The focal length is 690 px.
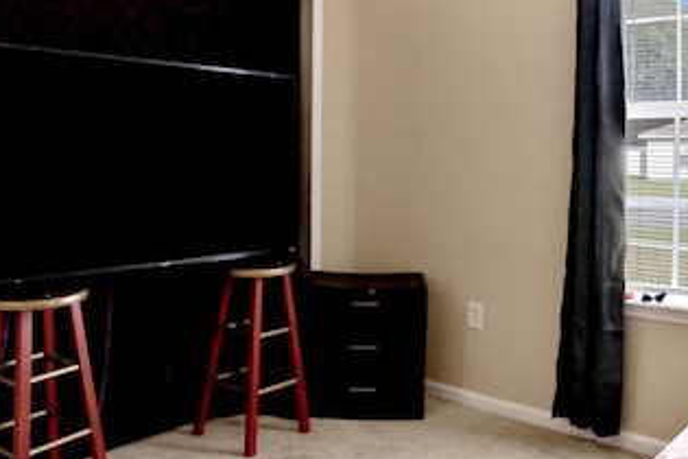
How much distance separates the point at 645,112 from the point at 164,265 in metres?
2.07

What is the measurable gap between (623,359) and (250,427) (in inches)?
60.6

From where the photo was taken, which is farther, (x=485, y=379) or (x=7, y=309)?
(x=485, y=379)

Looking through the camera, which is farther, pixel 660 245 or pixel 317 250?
pixel 317 250

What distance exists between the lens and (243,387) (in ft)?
10.3

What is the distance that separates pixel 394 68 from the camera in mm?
3599

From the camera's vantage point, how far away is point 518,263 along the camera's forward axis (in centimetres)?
324

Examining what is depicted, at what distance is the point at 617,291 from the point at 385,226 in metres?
1.28

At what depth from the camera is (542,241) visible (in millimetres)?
3143

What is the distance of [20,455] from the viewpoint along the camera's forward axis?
7.39 feet

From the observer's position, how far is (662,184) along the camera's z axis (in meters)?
2.88

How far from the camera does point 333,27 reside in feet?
12.0

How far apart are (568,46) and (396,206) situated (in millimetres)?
1211

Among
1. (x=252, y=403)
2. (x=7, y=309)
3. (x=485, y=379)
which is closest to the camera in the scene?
(x=7, y=309)

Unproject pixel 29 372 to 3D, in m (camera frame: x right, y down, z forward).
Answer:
(-0.98, 0.44, 2.26)

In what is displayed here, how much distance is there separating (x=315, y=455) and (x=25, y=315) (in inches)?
49.4

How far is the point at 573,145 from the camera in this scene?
2930mm

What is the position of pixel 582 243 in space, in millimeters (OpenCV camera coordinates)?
(996, 51, 2902)

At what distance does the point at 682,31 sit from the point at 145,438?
281 cm

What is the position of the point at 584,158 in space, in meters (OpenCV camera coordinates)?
(1.01, -0.30, 2.87)

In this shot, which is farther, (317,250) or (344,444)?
(317,250)

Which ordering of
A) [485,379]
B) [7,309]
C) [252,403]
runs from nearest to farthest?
[7,309] < [252,403] < [485,379]

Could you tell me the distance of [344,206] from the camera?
3824 millimetres
